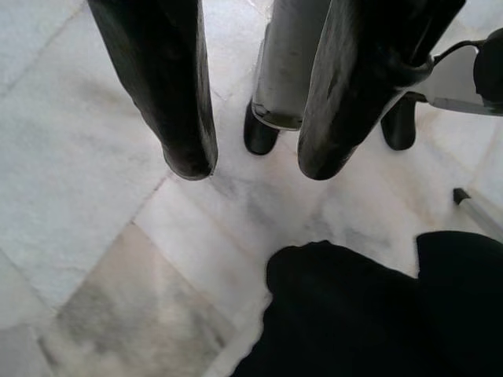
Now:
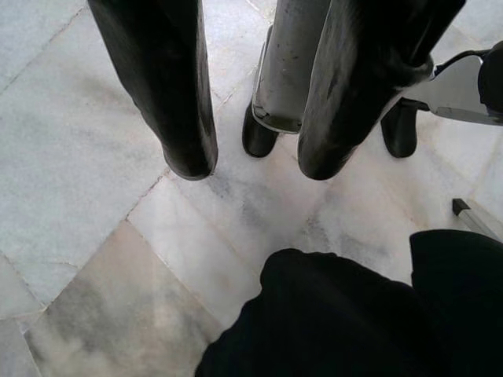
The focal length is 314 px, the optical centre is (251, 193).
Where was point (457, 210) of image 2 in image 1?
[458, 199]
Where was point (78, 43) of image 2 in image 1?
[75, 47]
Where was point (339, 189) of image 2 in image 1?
[341, 183]
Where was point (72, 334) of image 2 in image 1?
[84, 337]
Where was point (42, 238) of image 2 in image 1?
[48, 244]
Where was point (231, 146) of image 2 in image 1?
[233, 144]
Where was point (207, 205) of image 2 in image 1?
[211, 204]
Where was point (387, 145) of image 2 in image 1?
[386, 138]
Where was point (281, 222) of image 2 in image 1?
[286, 218]
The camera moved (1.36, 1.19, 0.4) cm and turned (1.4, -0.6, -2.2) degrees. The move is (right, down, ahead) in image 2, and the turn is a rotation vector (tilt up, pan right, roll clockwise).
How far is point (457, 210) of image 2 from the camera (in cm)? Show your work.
In image 1: (458, 199)
Lens distortion: small
Corrected for the turn = (458, 199) rotated by (-1.4, 0.6, 2.2) degrees = (462, 215)
Disparity in x = 462 - 457 = 5 px, too small to triangulate
Depth ~ 66.7 cm
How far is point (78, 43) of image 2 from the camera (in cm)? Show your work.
In image 1: (75, 47)
Lens distortion: small
Corrected for the turn = (75, 47) rotated by (-1.4, 0.6, 2.2) degrees = (87, 51)
Disparity in x = 87 - 78 = 9 px, too small to triangulate
Depth ~ 58.3 cm
